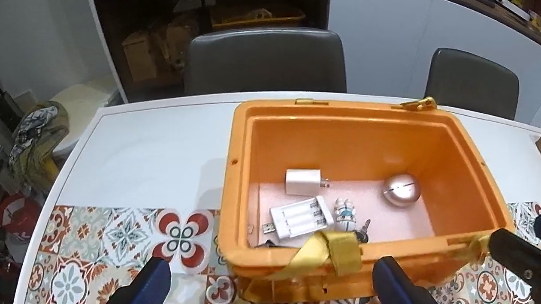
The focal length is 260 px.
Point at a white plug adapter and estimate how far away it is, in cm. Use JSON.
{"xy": [303, 181], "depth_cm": 34.8}
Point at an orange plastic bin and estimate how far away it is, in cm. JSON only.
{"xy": [476, 170], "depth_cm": 24.0}
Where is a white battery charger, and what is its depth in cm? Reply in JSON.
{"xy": [303, 223], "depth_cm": 33.7}
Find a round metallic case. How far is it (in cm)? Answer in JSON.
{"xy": [402, 191], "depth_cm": 34.7}
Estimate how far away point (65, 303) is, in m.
0.276
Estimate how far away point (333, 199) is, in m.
0.371
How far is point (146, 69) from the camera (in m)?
0.988
